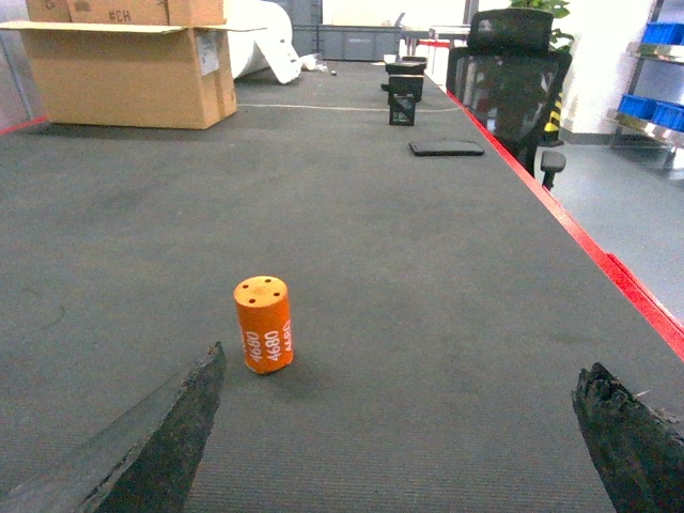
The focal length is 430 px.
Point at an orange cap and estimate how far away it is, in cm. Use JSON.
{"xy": [264, 324], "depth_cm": 36.0}
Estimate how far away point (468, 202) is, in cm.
76.8
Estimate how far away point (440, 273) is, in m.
0.555
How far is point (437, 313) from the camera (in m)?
0.477
